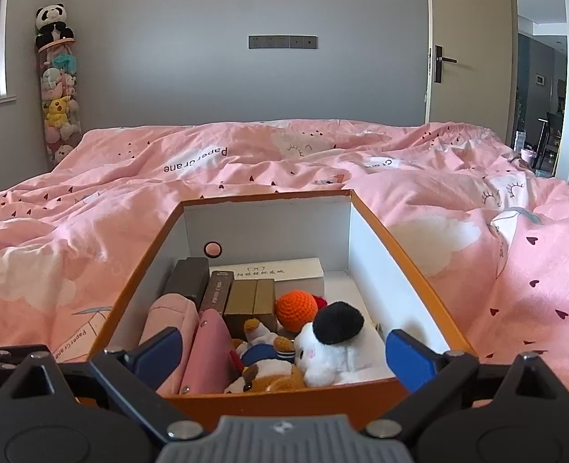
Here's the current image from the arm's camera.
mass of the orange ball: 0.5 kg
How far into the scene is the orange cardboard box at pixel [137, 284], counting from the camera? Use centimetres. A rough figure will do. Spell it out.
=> twenty-four centimetres
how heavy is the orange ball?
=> the orange ball has a mass of 0.5 kg.
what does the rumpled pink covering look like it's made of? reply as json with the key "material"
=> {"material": "fabric"}
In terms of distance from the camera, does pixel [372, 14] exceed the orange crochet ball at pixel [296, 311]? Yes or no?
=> yes
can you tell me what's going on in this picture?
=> a black gripper with blue pads is in front of an open box of soft toys and other items, sitting on a bed with rumpled pink bedding.
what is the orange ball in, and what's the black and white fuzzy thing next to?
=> the orange ball is in the open box, and the black and white fuzzy thing is next to it.
